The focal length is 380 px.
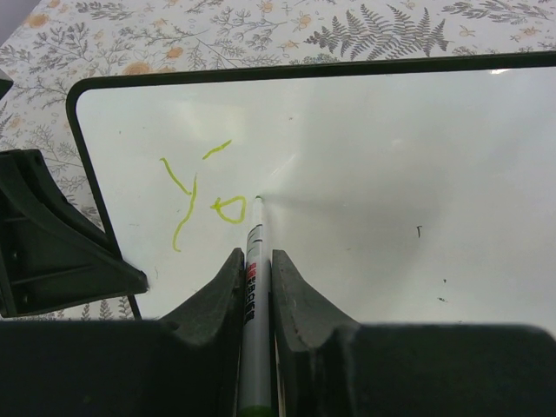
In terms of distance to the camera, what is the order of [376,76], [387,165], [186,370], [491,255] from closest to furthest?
[186,370]
[376,76]
[387,165]
[491,255]

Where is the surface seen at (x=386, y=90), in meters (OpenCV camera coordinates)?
(0.051, -0.056, 0.181)

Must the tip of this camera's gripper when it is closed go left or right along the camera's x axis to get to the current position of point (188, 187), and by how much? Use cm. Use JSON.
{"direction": "left", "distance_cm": 4.4}

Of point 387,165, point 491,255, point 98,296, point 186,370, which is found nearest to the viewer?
point 186,370

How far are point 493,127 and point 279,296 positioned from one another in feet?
0.49

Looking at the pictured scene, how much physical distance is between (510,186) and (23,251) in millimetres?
285

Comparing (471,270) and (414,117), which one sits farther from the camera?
(471,270)

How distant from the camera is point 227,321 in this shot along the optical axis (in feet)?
0.26

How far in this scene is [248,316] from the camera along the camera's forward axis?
4.16 inches

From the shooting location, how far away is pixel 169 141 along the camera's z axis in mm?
203

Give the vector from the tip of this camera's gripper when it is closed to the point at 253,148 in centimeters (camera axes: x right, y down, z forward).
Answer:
(-0.6, -5.2, 5.1)

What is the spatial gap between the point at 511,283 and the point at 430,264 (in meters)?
0.05

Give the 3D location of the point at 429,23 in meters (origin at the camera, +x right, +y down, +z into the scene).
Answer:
(0.171, -0.209, 0.432)

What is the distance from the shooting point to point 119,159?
8.41 inches

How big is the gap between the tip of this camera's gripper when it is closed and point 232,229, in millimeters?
80

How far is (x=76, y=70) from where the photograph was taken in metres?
0.48

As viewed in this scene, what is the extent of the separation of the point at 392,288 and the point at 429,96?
0.12 m

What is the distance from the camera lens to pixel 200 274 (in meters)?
0.25

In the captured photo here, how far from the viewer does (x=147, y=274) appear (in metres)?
0.25

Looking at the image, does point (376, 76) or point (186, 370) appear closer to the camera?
point (186, 370)

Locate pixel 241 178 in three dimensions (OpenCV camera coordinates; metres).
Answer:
(-0.021, -0.017, 0.209)

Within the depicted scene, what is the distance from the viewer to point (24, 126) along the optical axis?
45.0cm

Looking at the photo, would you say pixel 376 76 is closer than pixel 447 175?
Yes

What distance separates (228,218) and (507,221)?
0.16 metres

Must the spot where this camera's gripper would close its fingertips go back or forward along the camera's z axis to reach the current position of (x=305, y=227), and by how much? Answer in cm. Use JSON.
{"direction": "forward", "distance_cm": 7.2}

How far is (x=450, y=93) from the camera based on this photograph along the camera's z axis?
0.591 feet
